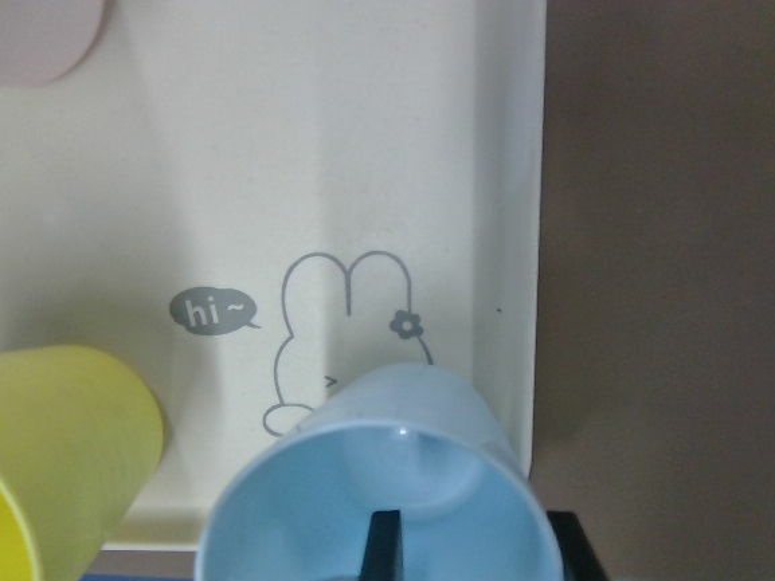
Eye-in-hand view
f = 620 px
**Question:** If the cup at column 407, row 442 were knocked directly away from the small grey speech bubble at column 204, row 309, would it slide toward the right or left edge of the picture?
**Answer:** right

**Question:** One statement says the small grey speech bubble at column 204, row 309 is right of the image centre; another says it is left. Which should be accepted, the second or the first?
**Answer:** the second

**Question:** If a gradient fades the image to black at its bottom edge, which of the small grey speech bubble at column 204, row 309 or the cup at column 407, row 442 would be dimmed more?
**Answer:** the cup

